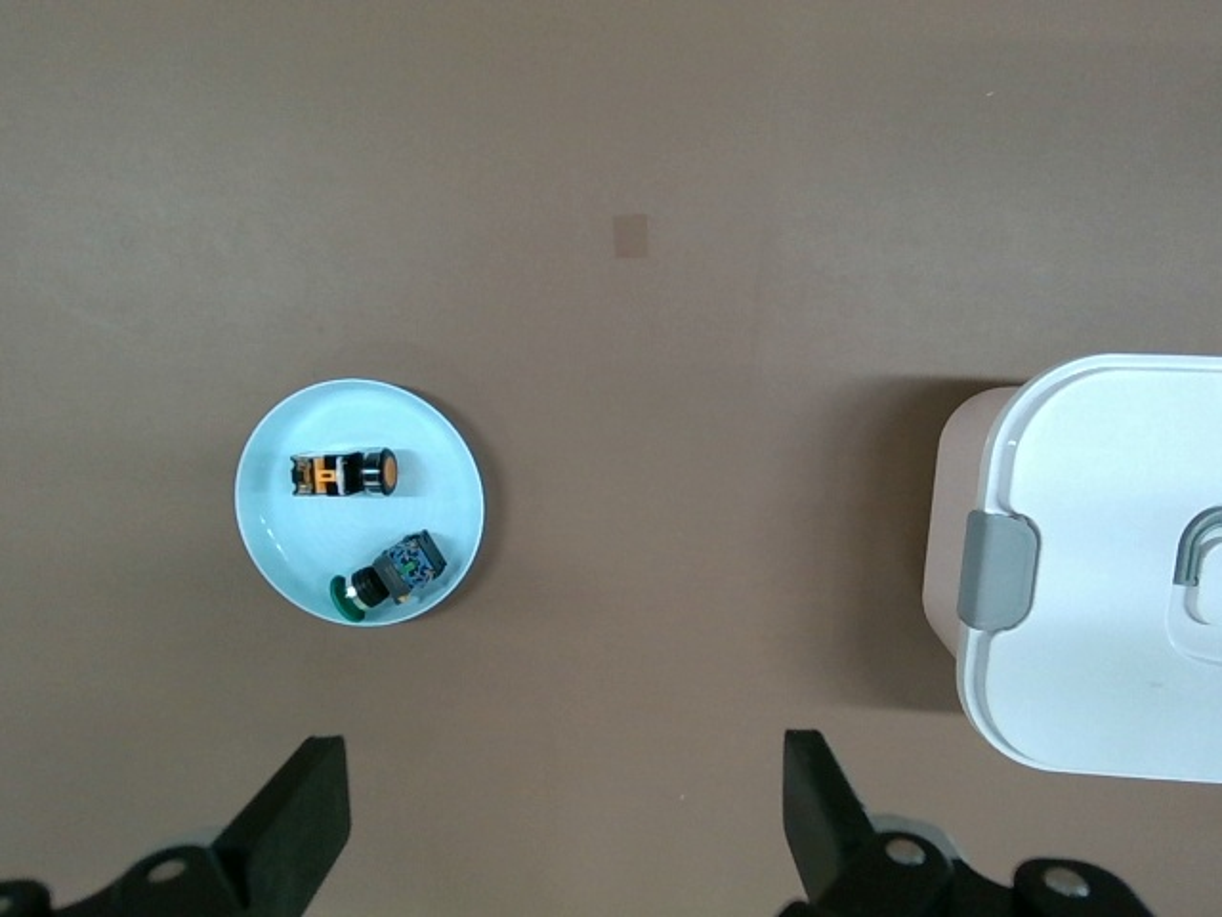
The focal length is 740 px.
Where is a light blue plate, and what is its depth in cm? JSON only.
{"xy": [302, 539], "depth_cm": 56.2}
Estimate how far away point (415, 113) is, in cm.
51.6
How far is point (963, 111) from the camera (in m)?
0.505
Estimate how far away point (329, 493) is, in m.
0.524
